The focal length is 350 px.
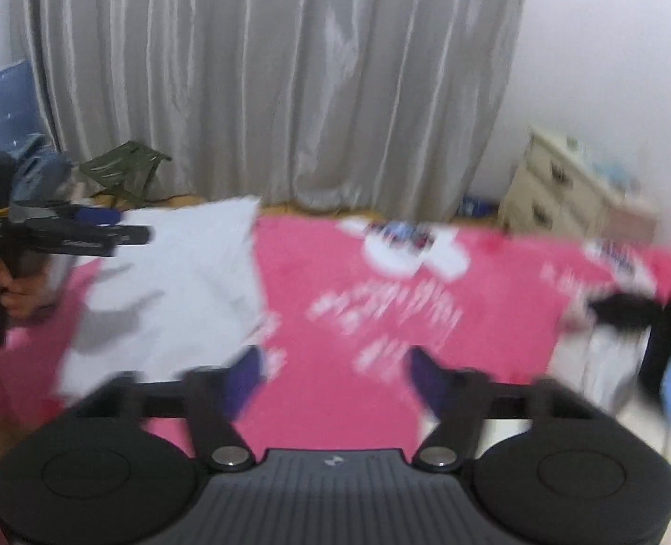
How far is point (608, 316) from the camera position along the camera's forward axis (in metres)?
0.417

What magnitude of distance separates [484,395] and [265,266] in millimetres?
441

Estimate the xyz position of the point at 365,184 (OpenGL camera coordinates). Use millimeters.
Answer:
(129, 381, -1486)

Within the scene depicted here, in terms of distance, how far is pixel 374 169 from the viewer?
144.3 centimetres

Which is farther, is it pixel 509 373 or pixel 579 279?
pixel 579 279

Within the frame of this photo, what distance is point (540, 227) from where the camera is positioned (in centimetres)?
124.3

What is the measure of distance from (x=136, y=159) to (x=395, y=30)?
41.48 inches

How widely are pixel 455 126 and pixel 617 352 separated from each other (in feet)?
3.796

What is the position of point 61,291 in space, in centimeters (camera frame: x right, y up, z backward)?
(-38.4, -2.9, -38.4)

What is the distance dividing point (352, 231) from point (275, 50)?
2.957 feet

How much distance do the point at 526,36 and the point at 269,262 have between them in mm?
1427

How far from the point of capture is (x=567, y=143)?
121.0 centimetres

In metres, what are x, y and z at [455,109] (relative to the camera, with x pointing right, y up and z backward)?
(0.482, 0.650, -1.244)

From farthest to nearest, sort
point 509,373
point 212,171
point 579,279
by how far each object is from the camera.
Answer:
1. point 212,171
2. point 579,279
3. point 509,373

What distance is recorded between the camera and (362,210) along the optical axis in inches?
61.30

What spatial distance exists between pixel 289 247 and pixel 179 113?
1.021 meters

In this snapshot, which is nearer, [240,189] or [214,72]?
[214,72]

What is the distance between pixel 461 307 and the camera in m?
0.489

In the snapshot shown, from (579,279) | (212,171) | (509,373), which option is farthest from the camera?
(212,171)

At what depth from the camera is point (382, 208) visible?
1547 mm

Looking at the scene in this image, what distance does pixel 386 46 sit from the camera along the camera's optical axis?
43.00 inches

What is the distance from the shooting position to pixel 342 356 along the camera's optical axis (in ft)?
1.328
